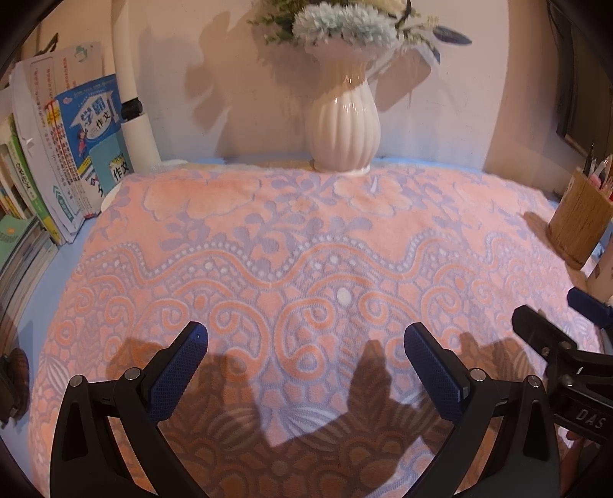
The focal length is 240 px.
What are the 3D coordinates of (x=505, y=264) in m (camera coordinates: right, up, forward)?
(0.200, -0.009, 0.170)

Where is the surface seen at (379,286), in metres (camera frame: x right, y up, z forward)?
(0.053, -0.022, 0.160)

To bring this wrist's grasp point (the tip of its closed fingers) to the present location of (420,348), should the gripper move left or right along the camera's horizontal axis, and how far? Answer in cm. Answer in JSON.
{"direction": "right", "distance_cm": 5.1}

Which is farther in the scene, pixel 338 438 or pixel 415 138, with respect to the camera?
pixel 415 138

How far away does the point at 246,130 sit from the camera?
1.083ft

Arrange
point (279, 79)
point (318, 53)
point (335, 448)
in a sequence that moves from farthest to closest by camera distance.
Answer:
point (279, 79) > point (318, 53) > point (335, 448)

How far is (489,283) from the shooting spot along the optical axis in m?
0.156

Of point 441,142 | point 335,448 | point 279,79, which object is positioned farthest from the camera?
point 441,142

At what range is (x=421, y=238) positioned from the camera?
0.639ft

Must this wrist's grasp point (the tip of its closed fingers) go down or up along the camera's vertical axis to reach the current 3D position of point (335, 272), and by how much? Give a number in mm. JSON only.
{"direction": "up", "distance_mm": 23}

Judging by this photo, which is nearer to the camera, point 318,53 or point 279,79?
point 318,53

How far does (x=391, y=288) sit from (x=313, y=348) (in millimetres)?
71

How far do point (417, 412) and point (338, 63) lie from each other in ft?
1.008

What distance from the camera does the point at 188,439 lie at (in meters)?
0.086

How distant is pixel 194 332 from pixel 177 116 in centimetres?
37.1

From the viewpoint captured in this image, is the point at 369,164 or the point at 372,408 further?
the point at 369,164

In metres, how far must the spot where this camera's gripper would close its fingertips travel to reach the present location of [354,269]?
0.061

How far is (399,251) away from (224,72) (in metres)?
0.340

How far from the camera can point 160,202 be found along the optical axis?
22.7 cm

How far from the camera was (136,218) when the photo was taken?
0.208m

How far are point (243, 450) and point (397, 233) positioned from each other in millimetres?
201

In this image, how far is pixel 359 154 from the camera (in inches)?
9.75

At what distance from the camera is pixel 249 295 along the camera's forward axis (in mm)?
155

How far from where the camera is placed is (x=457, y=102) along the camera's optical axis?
26.8 cm

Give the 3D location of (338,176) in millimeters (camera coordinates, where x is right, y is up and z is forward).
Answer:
(40, 94, 266)

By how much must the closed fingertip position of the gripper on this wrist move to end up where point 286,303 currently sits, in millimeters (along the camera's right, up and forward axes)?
(-11, 3, 21)

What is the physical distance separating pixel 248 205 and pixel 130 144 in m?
0.237
